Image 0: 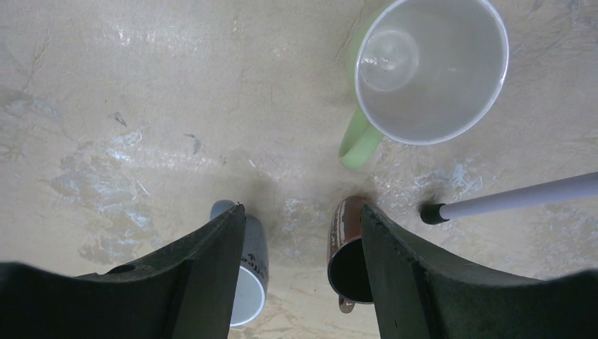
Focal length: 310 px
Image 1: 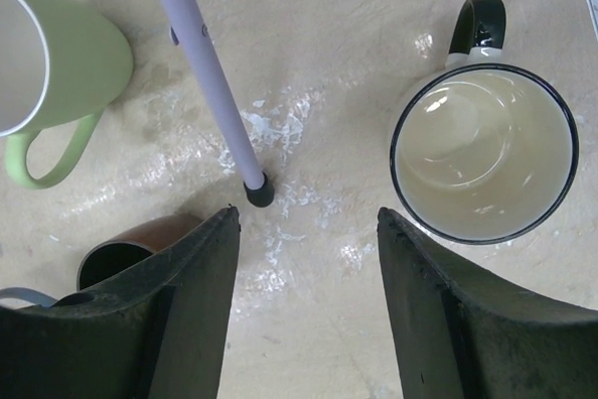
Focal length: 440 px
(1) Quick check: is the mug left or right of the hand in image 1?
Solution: Left.
